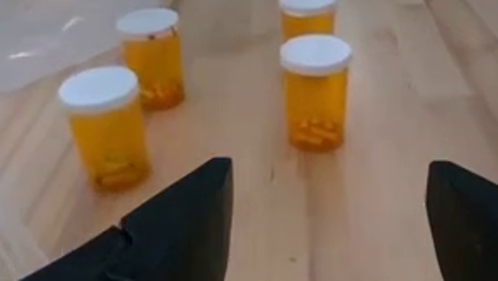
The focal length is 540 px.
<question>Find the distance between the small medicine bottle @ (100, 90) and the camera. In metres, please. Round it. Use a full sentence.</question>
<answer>As far as I can tell, the small medicine bottle @ (100, 90) is 0.30 meters from the camera.</answer>
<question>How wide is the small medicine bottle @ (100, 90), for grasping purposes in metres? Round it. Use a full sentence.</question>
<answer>The real width of the small medicine bottle @ (100, 90) is roughly 0.04 meters.</answer>
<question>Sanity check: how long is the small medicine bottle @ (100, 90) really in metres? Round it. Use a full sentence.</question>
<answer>From one end to the other, the small medicine bottle @ (100, 90) is roughly 0.07 meters.</answer>
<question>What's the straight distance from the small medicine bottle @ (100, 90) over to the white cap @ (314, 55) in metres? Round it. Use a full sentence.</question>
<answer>The distance from the small medicine bottle @ (100, 90) to the white cap @ (314, 55) is 0.13 meters.</answer>
